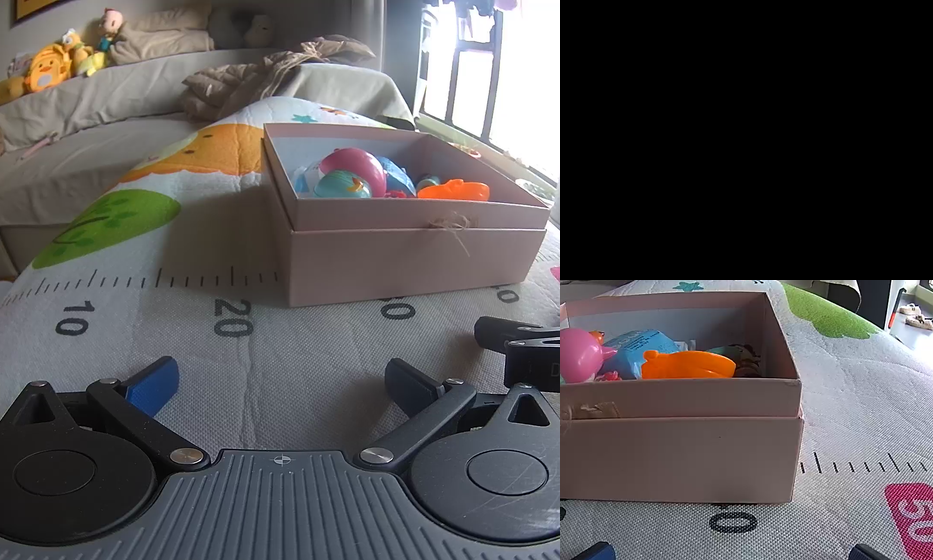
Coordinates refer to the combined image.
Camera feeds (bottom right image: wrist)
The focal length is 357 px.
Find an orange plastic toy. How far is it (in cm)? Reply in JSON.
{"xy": [688, 365], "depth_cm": 17.8}
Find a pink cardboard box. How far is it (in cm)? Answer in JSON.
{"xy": [631, 460], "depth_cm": 16.2}
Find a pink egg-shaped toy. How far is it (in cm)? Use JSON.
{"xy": [574, 353], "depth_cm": 19.6}
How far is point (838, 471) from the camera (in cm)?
20.2
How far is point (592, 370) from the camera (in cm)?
20.4
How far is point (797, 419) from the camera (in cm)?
14.8
